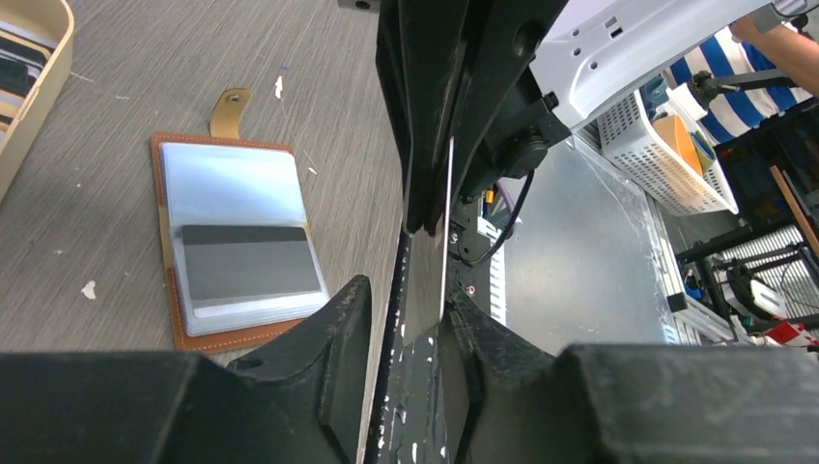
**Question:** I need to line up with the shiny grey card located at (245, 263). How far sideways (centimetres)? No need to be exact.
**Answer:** Left: 11 cm

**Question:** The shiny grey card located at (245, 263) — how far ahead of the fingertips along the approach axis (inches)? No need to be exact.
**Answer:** 3 in

